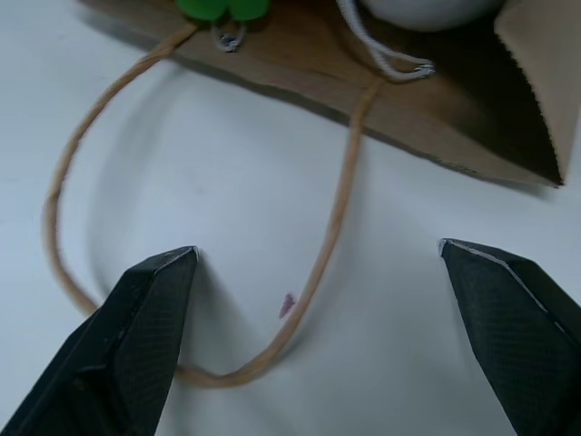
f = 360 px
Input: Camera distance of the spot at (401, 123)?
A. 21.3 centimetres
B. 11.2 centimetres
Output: B.
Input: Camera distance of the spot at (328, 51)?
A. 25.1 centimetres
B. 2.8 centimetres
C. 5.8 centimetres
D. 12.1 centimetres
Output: D.
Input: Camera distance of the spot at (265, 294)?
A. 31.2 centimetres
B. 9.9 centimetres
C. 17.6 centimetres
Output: B.
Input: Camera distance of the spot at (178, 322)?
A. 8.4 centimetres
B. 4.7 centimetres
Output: A.
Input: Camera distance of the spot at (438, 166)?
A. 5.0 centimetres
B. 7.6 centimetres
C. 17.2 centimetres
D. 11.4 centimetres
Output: D.
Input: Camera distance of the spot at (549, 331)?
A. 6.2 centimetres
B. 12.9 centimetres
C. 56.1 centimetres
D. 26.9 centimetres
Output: A.
